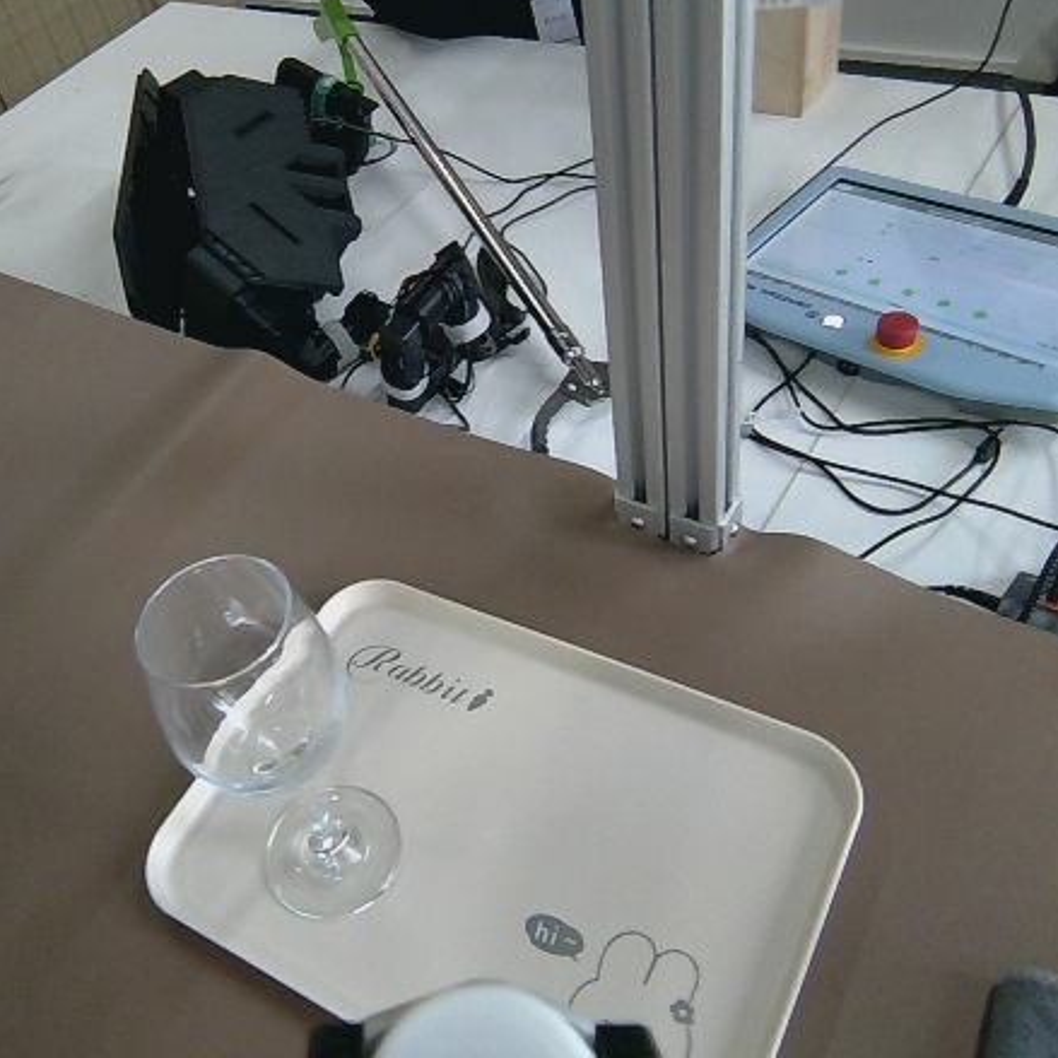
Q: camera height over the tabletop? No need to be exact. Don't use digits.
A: fifty-two centimetres
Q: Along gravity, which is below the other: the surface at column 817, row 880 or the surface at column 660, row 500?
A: the surface at column 817, row 880
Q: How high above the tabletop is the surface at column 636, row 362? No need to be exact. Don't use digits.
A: thirteen centimetres
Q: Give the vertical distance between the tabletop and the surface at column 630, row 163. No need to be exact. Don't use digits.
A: twenty-five centimetres
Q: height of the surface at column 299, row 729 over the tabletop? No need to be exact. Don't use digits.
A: fifteen centimetres
